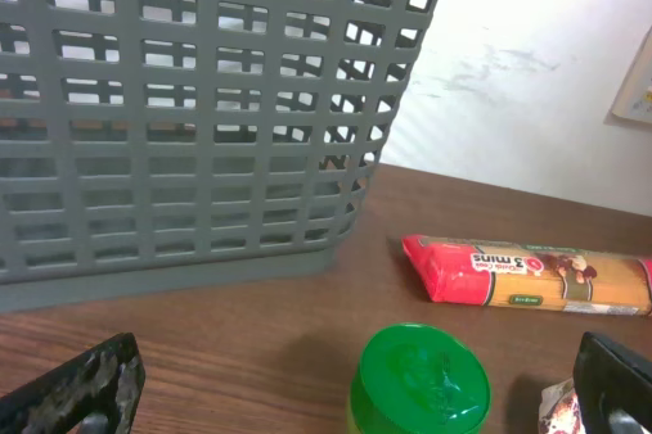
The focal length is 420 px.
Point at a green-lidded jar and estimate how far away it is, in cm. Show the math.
Pixel: (421, 389)
Endpoints: (354, 378), (486, 378)
Apparent size = 486 - 354 = 132 px
Physical size ≈ 6.5 cm
Depth = focal length * physical size / apparent size = 420 * 6.5 / 132 = 20.7 cm
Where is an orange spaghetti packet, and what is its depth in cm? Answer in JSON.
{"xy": [503, 274], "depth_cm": 37.6}
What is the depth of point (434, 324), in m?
0.352
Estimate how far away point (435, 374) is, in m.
0.201
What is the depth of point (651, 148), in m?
0.603
